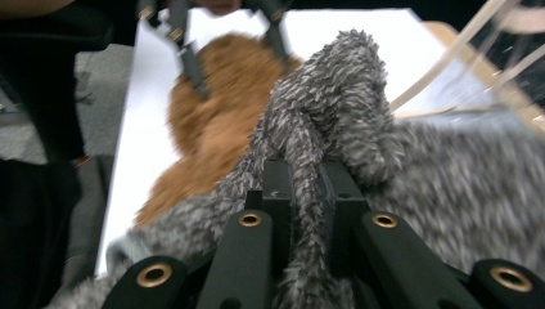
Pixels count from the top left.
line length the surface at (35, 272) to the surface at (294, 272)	12.0 inches
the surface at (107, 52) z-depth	57.4 inches
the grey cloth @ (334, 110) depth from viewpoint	3.6 inches
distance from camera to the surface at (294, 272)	2.9 inches
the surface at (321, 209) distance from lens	3.2 inches
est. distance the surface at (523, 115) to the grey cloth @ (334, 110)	16.5 inches
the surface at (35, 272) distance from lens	10.2 inches
